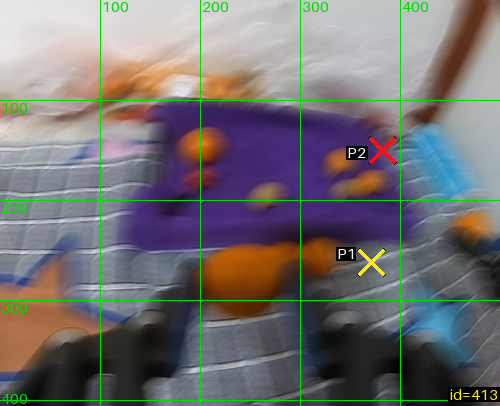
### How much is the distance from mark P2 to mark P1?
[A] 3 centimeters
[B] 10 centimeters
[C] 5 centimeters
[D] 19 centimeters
D

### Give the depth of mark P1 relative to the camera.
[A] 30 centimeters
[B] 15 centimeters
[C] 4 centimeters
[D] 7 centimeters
A

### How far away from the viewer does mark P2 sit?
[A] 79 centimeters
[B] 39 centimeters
B

